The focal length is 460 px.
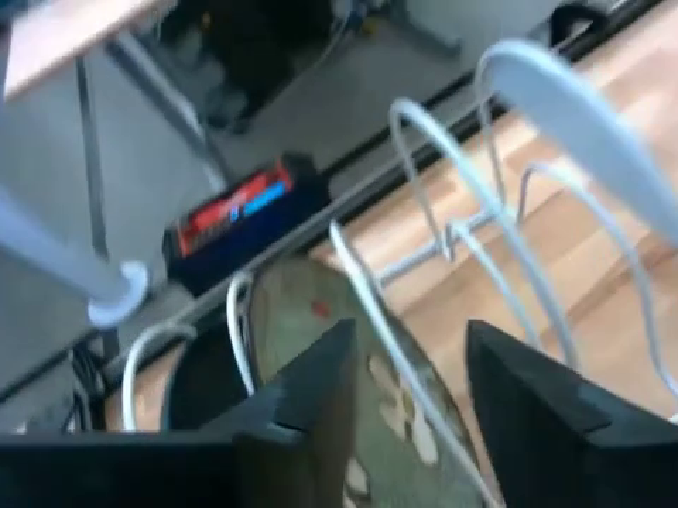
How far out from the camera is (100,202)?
99.11 inches

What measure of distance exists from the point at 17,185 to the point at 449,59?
2767mm

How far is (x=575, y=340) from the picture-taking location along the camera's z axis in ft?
1.141

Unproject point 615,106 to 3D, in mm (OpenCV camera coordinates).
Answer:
(289, -154, 456)

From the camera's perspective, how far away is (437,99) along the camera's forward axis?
1891 millimetres

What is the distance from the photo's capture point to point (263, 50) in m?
2.240

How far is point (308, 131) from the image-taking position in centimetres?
212.0

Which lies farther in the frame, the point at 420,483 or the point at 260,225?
the point at 260,225

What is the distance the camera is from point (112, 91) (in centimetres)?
327.6

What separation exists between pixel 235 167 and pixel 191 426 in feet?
6.714

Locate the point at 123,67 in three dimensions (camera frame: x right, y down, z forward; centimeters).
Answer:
(-83.6, -73.0, 183.9)

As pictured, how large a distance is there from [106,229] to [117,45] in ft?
3.069

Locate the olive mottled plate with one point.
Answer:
[396, 411]

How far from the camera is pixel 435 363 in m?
0.386

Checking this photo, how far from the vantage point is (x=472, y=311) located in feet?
1.308

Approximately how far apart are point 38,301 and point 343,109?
1719 millimetres

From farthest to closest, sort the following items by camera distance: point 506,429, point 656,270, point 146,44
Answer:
point 146,44 > point 656,270 > point 506,429

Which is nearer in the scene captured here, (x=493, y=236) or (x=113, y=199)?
(x=493, y=236)
